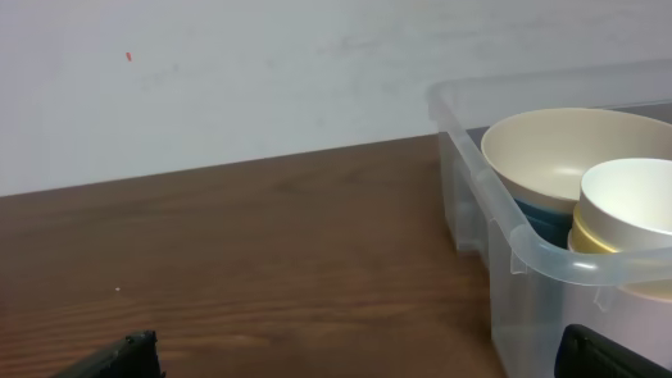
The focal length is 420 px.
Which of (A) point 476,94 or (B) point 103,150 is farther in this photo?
(B) point 103,150

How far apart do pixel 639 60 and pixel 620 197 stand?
0.515m

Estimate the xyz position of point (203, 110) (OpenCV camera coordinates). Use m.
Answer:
(-0.183, -0.108, 0.585)

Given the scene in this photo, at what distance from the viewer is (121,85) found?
1.846 feet

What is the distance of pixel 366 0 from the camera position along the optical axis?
0.536 m

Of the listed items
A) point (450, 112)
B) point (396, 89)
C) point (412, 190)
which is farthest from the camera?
point (396, 89)

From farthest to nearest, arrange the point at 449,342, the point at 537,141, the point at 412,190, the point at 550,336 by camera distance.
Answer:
1. the point at 412,190
2. the point at 537,141
3. the point at 449,342
4. the point at 550,336

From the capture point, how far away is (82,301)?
389mm

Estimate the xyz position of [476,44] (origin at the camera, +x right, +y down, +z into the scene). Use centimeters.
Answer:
(19.3, -19.9, 57.0)

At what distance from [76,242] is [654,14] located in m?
0.807

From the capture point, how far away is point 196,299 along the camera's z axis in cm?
37.2

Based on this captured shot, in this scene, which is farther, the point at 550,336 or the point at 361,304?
the point at 361,304

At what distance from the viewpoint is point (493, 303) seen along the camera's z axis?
0.903 ft

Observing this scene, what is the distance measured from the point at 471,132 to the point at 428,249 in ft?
0.386

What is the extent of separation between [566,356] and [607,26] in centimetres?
64.0

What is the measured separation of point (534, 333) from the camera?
0.691 feet

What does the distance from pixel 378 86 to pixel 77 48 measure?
39.2 centimetres

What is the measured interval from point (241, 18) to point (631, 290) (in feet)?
1.675

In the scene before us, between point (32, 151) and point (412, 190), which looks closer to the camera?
point (412, 190)

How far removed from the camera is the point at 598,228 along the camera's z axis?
0.202m

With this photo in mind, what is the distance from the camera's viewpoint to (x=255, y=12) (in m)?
0.534

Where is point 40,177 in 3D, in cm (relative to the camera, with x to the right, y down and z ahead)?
(-42.8, -1.6, 61.2)

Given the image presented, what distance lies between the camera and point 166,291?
387 mm
